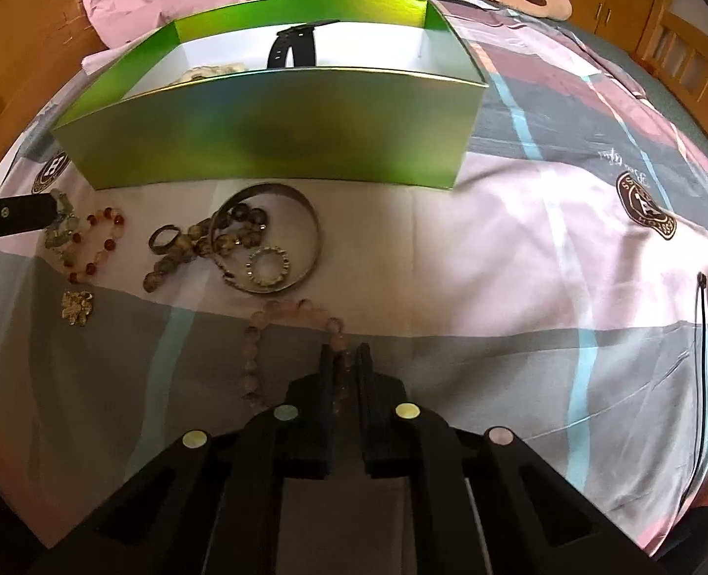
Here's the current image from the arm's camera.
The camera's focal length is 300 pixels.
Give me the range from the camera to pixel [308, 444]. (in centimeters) 6.9
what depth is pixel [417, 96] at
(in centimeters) 11.2
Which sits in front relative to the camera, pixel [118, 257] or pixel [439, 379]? pixel [439, 379]
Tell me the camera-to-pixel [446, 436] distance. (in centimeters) 6.8
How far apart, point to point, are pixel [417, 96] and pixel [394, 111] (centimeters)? 1.3
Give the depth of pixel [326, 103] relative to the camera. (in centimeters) 11.9
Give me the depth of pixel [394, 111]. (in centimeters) 12.0
